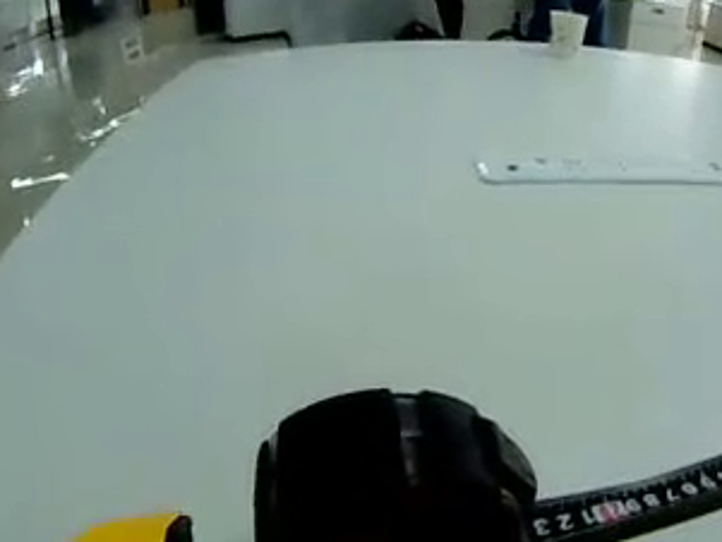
The spot at pixel (x=116, y=176) is how far from the camera? Reply in plain English.
=> The spot at pixel (x=116, y=176) has a depth from the camera of 19.9 inches.
The spot at pixel (x=339, y=147) is how far from the camera? Reply in plain English.
=> The spot at pixel (x=339, y=147) has a depth from the camera of 19.5 inches.
The tape case located at (x=392, y=497) is how far from the camera? Reply in plain English.
=> The tape case located at (x=392, y=497) has a depth from the camera of 4.5 inches.
The spot at pixel (x=567, y=226) is how far from the camera? Reply in plain English.
=> The spot at pixel (x=567, y=226) has a depth from the camera of 13.9 inches.
The spot at pixel (x=684, y=442) is how far from the camera? Reply in plain English.
=> The spot at pixel (x=684, y=442) has a depth from the camera of 7.7 inches.
The spot at pixel (x=711, y=202) is how far from the camera? Reply in plain English.
=> The spot at pixel (x=711, y=202) has a depth from the camera of 14.6 inches.
Need the closer of the spot at pixel (x=521, y=360) and the spot at pixel (x=411, y=22) to the camera. Reply in plain English.
=> In this photo, of the spot at pixel (x=521, y=360) and the spot at pixel (x=411, y=22), the one closer to the camera is the spot at pixel (x=521, y=360).
